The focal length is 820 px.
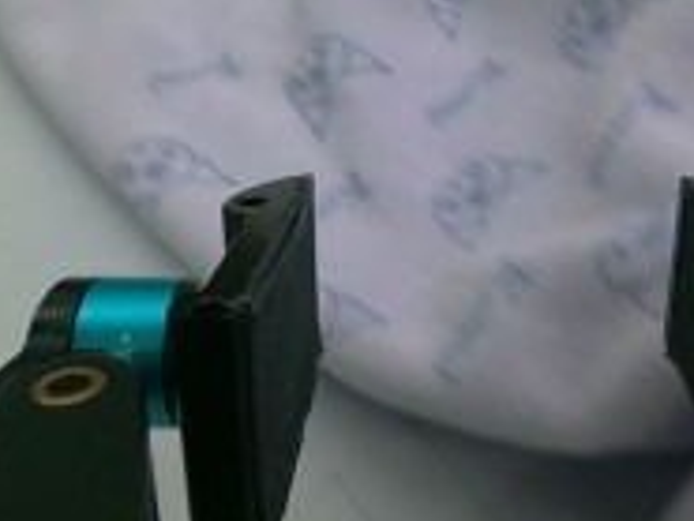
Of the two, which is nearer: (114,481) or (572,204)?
(114,481)

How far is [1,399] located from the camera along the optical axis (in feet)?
0.232

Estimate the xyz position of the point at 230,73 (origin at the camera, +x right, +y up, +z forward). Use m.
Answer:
(-0.032, 0.053, 0.231)

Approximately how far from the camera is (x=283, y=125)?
219mm

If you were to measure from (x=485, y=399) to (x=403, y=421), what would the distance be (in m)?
0.022

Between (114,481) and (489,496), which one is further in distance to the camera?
(489,496)

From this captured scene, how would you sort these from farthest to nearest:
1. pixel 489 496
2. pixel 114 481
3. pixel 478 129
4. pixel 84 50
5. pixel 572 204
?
pixel 84 50
pixel 478 129
pixel 572 204
pixel 489 496
pixel 114 481

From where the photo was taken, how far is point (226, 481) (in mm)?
80

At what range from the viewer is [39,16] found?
239mm

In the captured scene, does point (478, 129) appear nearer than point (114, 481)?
No

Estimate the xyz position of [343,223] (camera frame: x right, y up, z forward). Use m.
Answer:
(0.000, 0.009, 0.202)

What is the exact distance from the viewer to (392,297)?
0.603 feet

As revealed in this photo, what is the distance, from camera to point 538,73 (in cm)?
21.9

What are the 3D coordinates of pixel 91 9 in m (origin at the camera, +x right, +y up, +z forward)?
(-0.075, 0.075, 0.244)

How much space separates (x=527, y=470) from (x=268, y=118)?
0.114 meters

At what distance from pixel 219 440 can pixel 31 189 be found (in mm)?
158

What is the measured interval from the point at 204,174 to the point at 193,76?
0.037m

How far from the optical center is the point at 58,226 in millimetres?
210

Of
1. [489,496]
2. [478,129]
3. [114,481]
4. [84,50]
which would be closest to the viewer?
[114,481]

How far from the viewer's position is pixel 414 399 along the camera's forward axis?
6.62 inches

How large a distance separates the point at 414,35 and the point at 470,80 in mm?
23

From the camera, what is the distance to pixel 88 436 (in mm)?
66
